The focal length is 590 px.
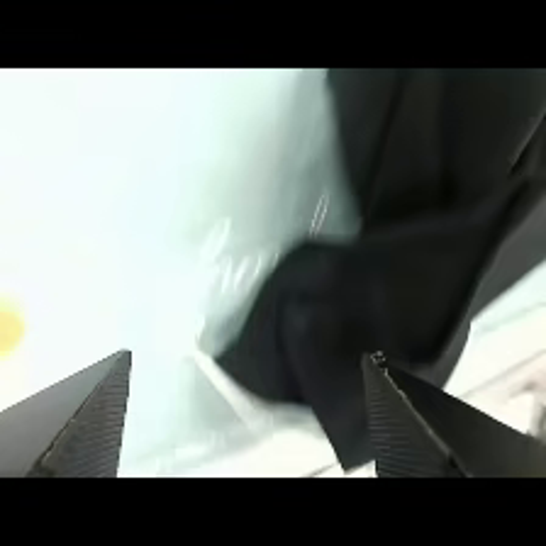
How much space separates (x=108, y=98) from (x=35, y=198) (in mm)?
50

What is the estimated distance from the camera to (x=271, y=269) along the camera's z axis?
317 mm

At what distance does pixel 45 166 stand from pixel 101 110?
0.032 m

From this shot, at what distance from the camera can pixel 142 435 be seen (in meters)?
0.305

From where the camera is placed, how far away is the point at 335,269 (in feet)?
1.053

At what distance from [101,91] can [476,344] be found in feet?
1.181

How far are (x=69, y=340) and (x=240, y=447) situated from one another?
138mm

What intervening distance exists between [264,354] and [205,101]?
14.3cm

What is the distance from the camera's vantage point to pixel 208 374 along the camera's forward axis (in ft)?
1.038

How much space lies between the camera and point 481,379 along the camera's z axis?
1.627 feet

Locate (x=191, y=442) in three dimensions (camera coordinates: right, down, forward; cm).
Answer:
(-3.5, 8.9, 32.7)

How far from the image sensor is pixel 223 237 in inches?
11.48

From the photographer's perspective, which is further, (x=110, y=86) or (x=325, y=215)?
(x=325, y=215)

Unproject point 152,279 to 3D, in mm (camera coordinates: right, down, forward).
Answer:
(-48, -2, 276)

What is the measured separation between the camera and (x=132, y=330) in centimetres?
27.9

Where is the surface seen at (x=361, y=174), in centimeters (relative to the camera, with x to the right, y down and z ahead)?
(5.9, -5.9, 32.2)

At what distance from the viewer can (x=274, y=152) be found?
293 millimetres

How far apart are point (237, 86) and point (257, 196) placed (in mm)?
54

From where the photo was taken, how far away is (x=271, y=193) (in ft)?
0.985
